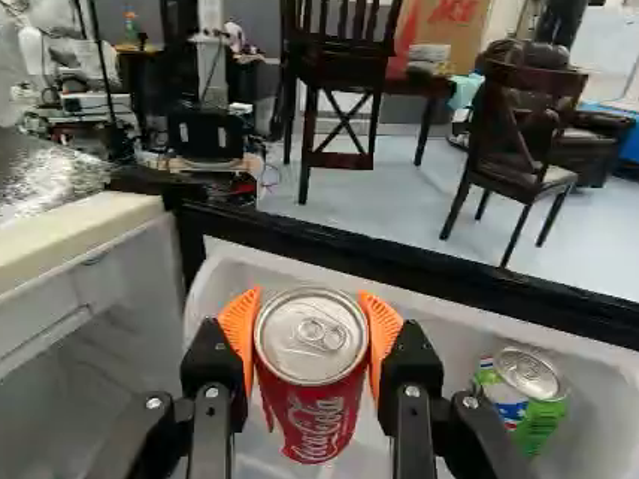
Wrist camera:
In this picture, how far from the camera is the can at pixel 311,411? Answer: About 16.3 centimeters.
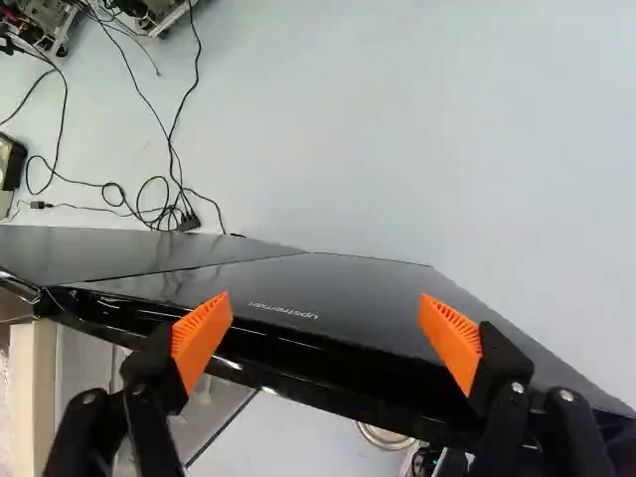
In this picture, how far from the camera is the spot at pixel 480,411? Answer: About 11.2 centimeters.
